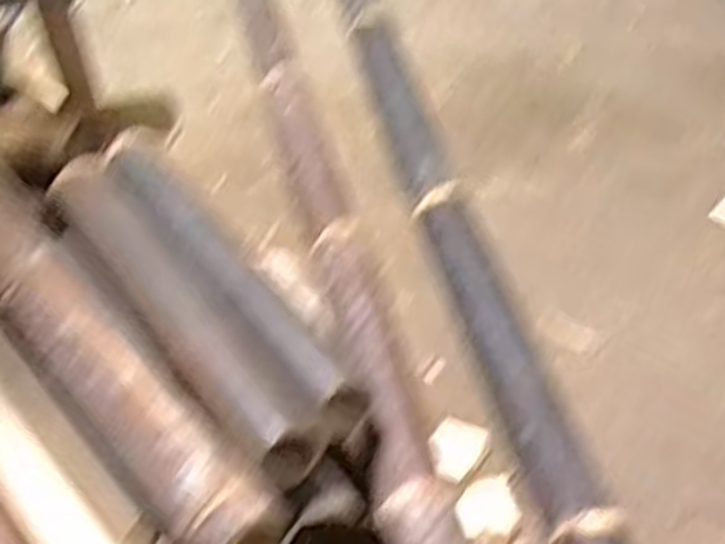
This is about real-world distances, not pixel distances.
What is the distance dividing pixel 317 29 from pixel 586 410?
85.1 centimetres

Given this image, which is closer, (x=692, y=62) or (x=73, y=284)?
(x=73, y=284)

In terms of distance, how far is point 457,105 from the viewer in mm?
1488

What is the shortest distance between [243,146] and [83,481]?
0.71 m

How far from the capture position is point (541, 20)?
1.70 meters

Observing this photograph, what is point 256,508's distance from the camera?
81.2 centimetres

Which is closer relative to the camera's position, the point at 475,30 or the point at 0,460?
the point at 0,460

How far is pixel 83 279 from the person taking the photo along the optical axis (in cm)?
102.8

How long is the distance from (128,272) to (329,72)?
0.60 meters

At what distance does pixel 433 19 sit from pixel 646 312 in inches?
27.31

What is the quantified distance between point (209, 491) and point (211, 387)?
0.11m

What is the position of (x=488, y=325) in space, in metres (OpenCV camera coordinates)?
(0.140, 0.060, 1.098)

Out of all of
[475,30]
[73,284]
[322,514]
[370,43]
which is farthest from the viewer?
[475,30]

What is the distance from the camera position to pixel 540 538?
956 millimetres

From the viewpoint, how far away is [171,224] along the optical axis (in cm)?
110.0

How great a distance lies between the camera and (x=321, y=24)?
1.64 meters

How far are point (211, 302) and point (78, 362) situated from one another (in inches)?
5.70

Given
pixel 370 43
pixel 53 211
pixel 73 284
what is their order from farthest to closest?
1. pixel 370 43
2. pixel 53 211
3. pixel 73 284

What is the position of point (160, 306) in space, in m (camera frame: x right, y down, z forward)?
(-0.206, 0.035, 1.005)

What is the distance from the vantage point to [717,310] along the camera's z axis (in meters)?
1.21

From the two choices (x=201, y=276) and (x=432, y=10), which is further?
(x=432, y=10)

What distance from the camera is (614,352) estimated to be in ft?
3.73

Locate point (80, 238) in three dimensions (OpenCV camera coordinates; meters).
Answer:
(-0.315, -0.038, 1.104)
